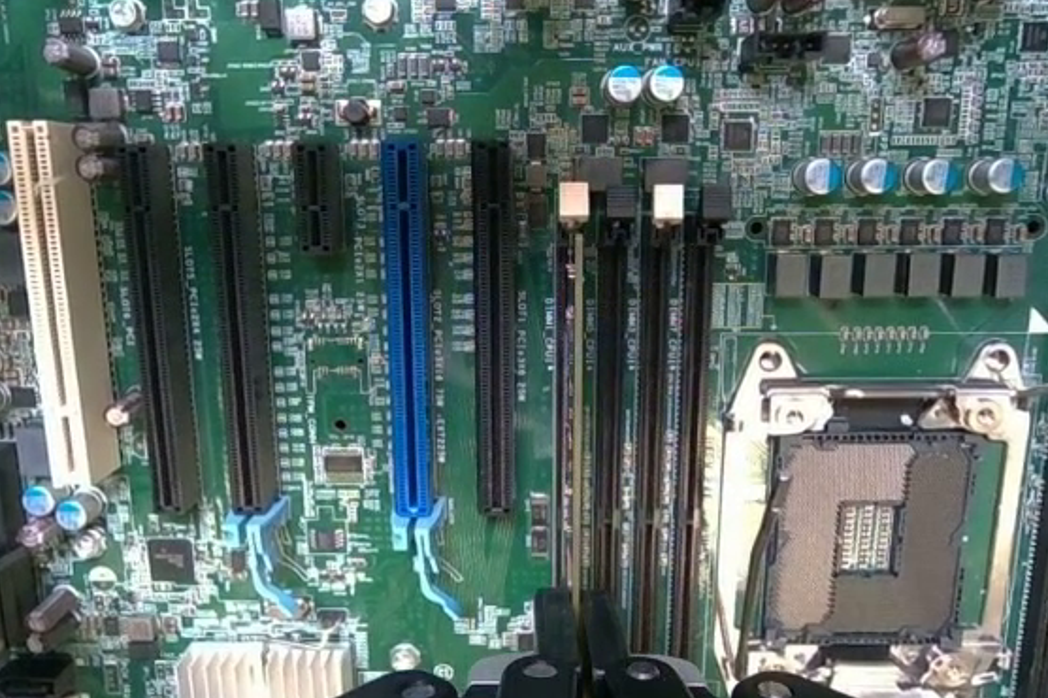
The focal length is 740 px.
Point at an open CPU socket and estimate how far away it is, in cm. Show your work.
Pixel: (866, 534)
Edge pixels: (710, 515), (1014, 543)
Size in pixels = sqrt((1014 - 710)**2 + (543 - 515)**2) = 305 px
True size ~ 8.1 cm
Distance = focal length * true size / size in pixels = 740 * 8.1 / 305 = 19.7 cm
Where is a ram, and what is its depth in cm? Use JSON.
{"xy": [568, 434], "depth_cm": 18.7}
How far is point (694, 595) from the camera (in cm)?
19.4
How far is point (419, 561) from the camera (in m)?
0.180
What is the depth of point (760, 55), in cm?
16.1
